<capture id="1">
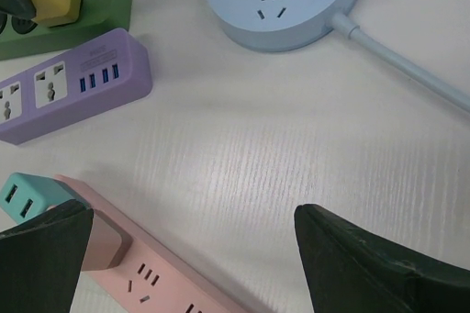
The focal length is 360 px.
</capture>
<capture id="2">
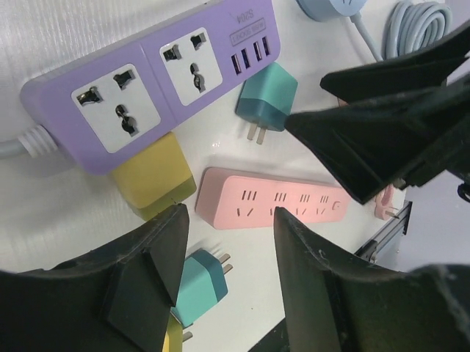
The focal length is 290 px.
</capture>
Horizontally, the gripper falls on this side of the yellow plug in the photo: right
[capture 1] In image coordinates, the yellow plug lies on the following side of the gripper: left.
